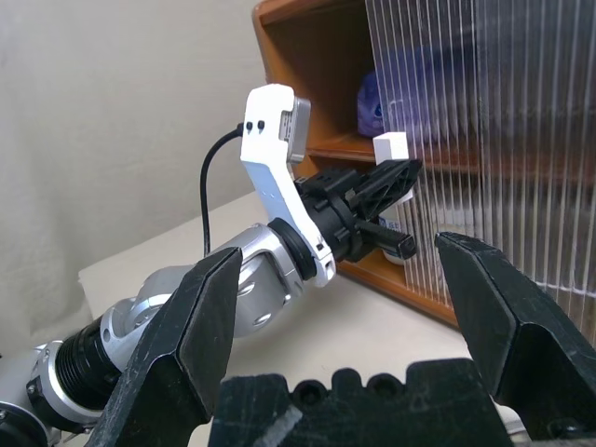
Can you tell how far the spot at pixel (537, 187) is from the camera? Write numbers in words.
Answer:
twenty-two centimetres
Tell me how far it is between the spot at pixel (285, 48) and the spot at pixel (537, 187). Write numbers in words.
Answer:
twenty-six centimetres
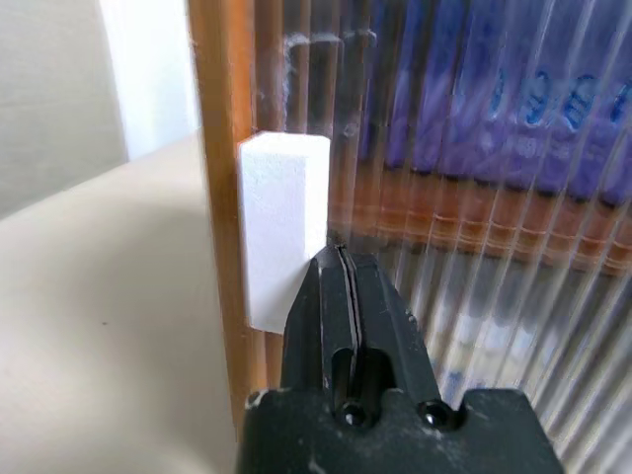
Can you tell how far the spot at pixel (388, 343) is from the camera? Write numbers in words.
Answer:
seven centimetres
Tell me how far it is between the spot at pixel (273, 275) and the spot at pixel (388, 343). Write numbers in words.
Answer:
four centimetres
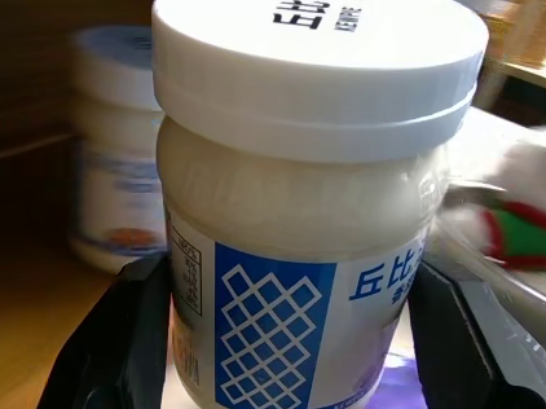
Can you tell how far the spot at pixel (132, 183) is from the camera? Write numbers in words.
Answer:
twenty centimetres
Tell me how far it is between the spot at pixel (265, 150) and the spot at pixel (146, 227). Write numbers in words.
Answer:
fifteen centimetres
